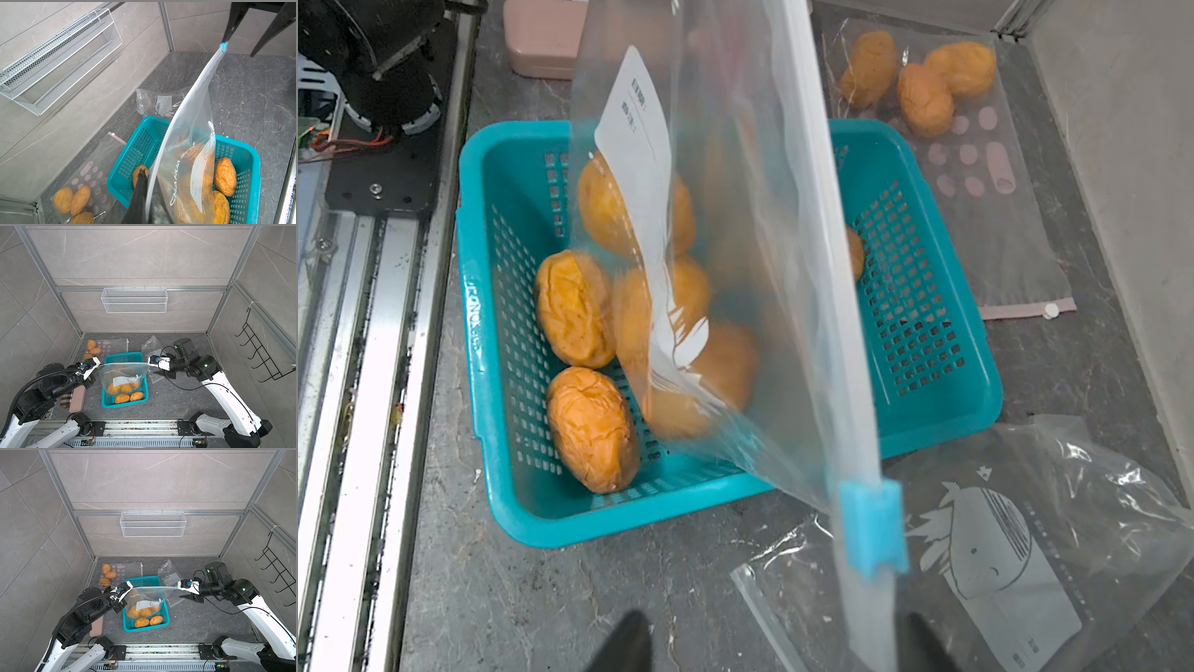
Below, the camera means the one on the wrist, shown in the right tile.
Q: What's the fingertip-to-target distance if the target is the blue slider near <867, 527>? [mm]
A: The distance from the fingertips to the blue slider near <867, 527> is 36 millimeters.
